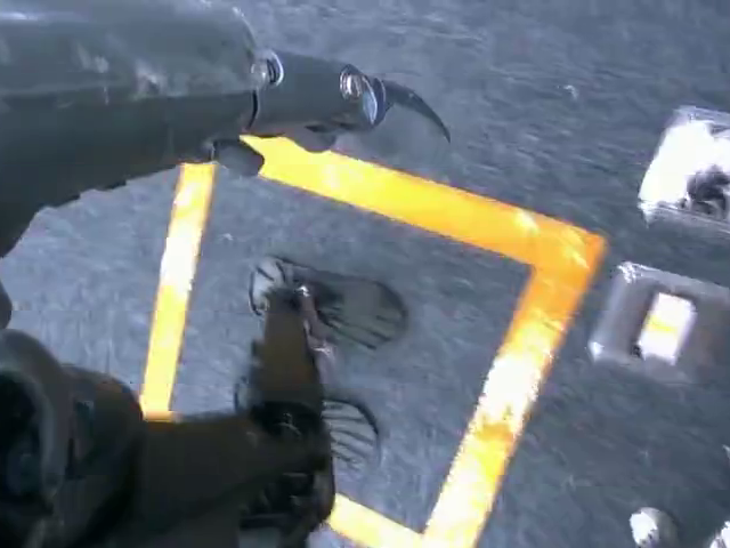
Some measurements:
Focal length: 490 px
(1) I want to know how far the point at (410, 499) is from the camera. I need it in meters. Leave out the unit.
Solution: 0.667
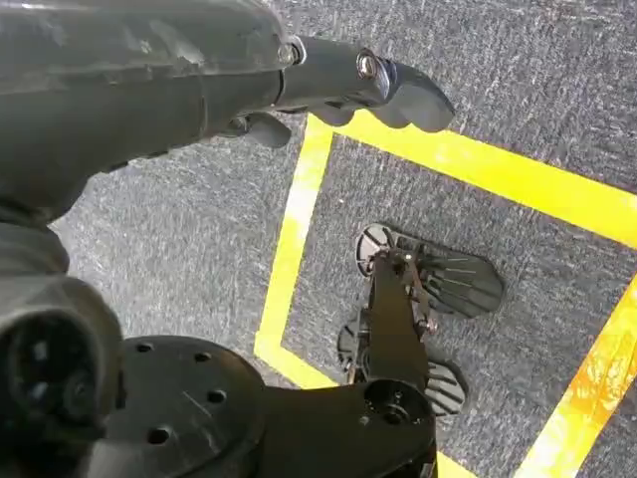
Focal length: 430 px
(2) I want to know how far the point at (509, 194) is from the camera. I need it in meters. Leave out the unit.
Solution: 0.516
